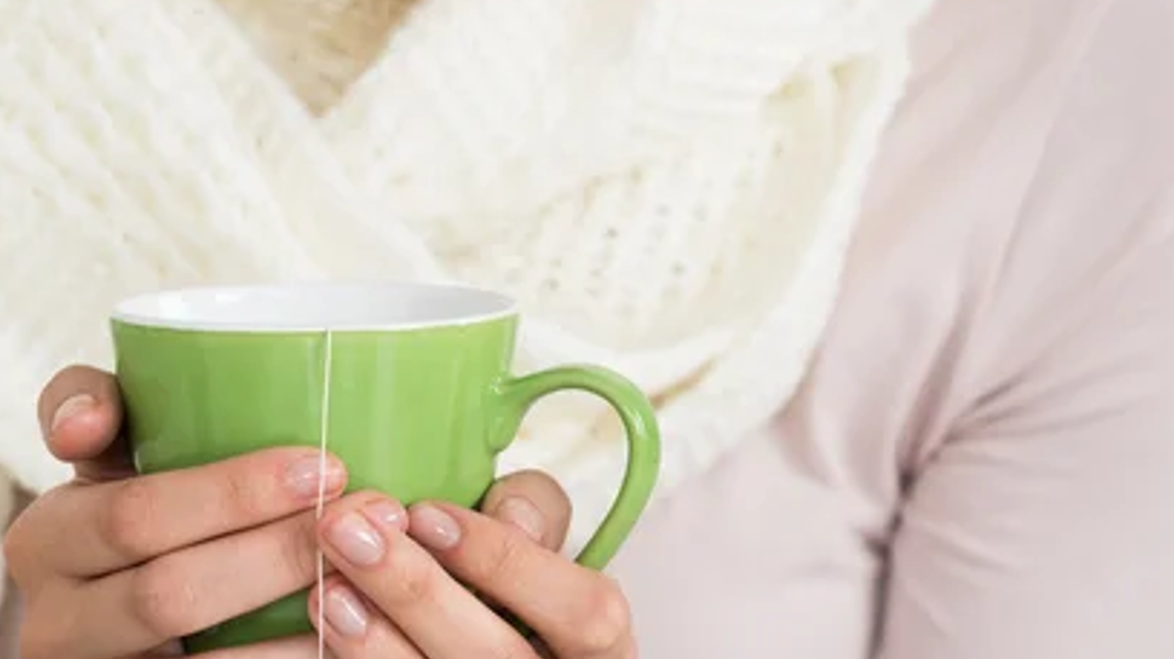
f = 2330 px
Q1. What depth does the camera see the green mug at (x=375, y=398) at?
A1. 493mm.

